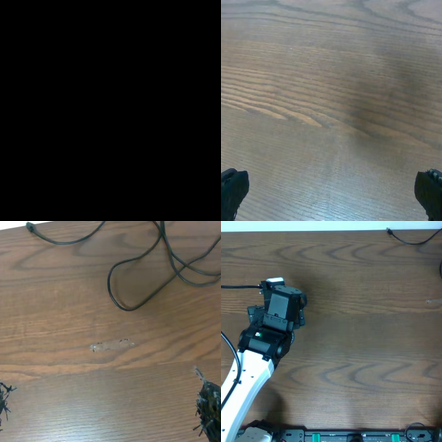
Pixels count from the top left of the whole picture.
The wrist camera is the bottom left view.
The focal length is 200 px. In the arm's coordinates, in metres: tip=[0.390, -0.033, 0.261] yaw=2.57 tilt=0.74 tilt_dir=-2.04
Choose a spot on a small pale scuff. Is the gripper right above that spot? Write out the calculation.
Small pale scuff: pixel (109, 345)
Spot straight below the gripper: (109, 396)
Offset right in the picture: about 0.001 m
Offset up in the picture: about 0.090 m
Picture right, in the arm's axes = (cos(yaw), sin(yaw)) = (cos(2.57), sin(2.57)) = (-0.841, 0.541)
Picture up, in the arm's axes = (-sin(yaw), cos(yaw)) = (-0.541, -0.841)
Move = offset right * picture right + offset up * picture up = 0.001 * (-0.841, 0.541) + 0.090 * (-0.541, -0.841) = (-0.050, -0.075) m
Target = tip + move = (0.390, -0.033) + (-0.050, -0.075) = (0.340, -0.108) m
Length of the move = sqrt((-0.050)^2 + (-0.075)^2) = 0.090 m
Lined up (within 0.02 m)? 0.090 >= 0.02, so no
